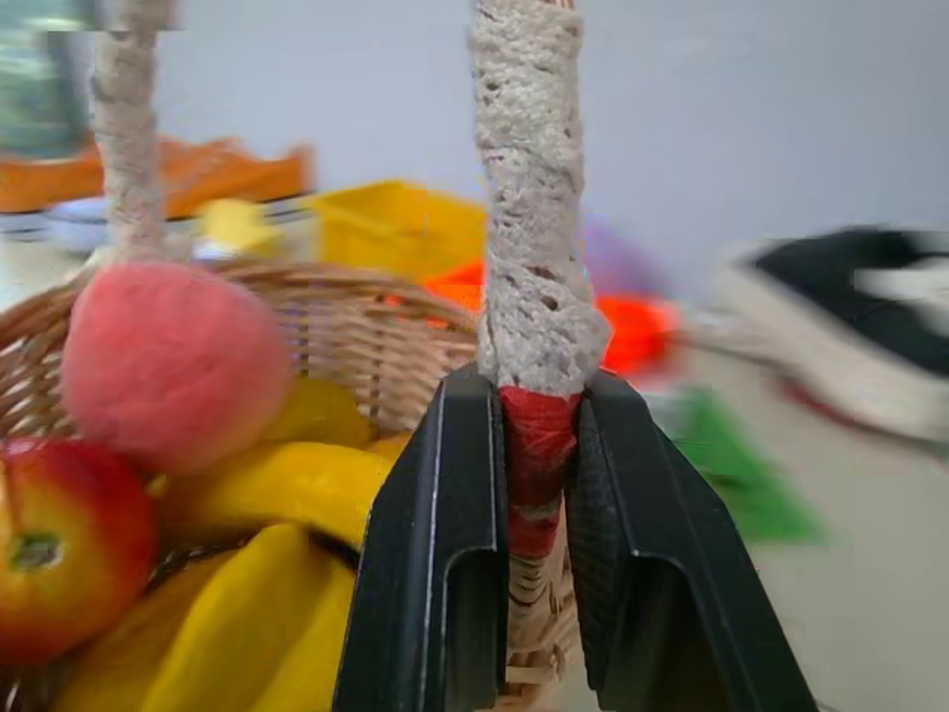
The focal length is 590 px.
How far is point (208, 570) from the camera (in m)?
0.174
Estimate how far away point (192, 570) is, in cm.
17.7
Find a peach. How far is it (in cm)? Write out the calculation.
Position in the image: (171, 365)
Endpoints: (133, 457), (213, 275)
Span in the image = √((213 − 133)² + (457 − 275)²) = 199 px
Real span ≈ 6.1 cm
Distance from the camera = focal length × real span / span in the image = 590 × 6.1 / 199 = 18.1 cm
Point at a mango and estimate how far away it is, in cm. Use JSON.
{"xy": [54, 549], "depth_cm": 15.2}
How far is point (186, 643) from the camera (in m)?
0.144
